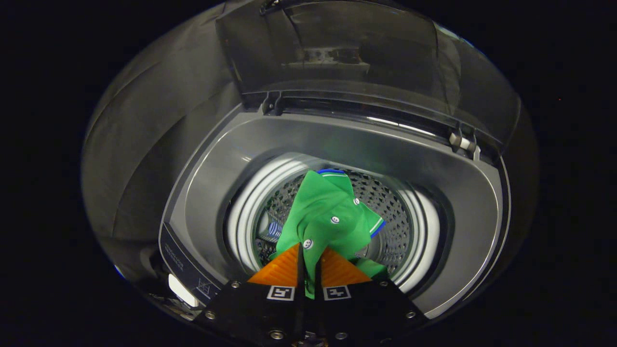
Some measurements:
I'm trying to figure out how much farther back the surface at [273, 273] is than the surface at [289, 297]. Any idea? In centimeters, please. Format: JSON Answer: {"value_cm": 3.2}
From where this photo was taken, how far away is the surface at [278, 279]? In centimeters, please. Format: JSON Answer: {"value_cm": 7.9}
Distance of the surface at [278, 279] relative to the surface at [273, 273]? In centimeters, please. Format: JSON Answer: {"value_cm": 1.0}
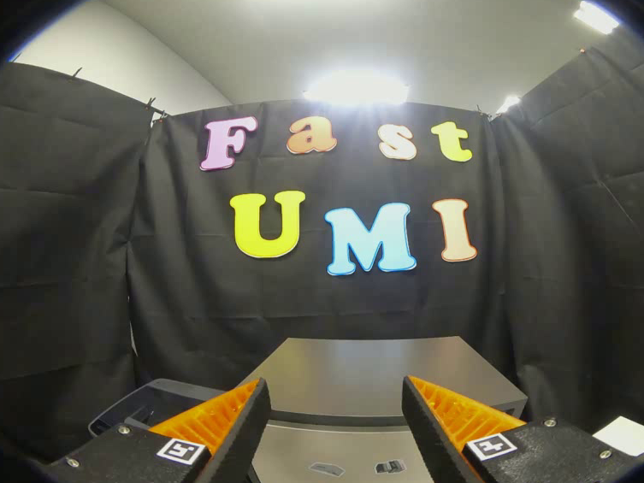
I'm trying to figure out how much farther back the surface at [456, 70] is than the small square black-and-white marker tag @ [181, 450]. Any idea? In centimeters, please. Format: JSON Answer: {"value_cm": 151.4}
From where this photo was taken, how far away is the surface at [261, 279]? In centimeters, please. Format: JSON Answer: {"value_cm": 95.3}
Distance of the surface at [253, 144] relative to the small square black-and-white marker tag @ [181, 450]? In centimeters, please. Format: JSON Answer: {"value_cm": 117.8}
